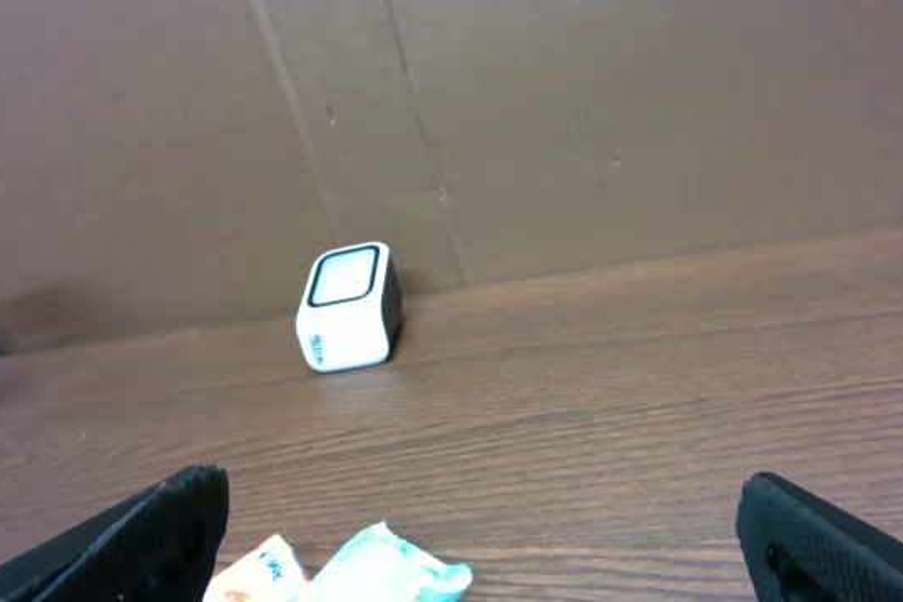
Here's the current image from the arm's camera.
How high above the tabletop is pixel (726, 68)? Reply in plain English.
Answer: Its height is 18.3 cm.
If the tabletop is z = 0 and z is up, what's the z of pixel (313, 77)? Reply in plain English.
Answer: It's 26.8 cm up.
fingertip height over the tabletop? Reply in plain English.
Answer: I'd estimate 18.5 cm.
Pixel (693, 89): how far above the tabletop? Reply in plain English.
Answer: Its height is 17.1 cm.
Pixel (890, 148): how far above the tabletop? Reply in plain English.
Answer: It's 7.9 cm up.
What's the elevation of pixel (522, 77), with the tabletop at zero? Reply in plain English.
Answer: It's 21.8 cm up.
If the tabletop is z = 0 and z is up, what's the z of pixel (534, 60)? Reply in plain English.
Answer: Its height is 23.0 cm.
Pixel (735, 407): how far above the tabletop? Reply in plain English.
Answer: Its height is 0.0 cm.
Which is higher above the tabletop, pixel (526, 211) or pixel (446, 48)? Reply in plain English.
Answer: Pixel (446, 48) is higher.
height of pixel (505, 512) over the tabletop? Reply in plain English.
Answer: It's 0.0 cm up.
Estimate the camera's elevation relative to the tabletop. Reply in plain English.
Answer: The camera is at 25.5 cm.
